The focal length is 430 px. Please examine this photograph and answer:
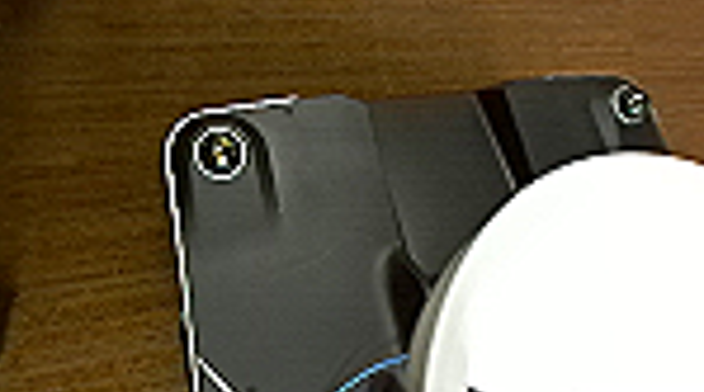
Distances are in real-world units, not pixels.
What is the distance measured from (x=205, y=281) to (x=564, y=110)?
1.628ft

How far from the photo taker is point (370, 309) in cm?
43.4

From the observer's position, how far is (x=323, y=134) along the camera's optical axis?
0.49 m

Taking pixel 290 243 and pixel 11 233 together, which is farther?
pixel 11 233

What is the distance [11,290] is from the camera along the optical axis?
61.9 cm

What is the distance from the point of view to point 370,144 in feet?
1.63

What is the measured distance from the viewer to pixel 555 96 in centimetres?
58.3

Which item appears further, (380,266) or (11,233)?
(11,233)

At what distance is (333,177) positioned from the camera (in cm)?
47.2

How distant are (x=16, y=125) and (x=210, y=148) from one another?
0.46m

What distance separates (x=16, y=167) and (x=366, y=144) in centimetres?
55.6

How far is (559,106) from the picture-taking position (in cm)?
58.0

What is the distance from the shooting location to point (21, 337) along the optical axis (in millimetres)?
610

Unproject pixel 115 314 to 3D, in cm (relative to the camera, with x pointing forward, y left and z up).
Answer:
(47.9, 27.0, -13.5)

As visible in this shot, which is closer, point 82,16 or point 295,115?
point 295,115

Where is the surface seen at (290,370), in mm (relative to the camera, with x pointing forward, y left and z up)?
(401, 59, -166)

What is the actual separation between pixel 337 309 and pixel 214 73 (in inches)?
14.59

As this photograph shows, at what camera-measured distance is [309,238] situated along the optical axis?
445 millimetres

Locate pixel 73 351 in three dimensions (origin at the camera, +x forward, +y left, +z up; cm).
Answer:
(58.5, 39.2, -22.0)

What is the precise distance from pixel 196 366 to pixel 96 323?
277 millimetres

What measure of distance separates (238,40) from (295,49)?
0.08 metres
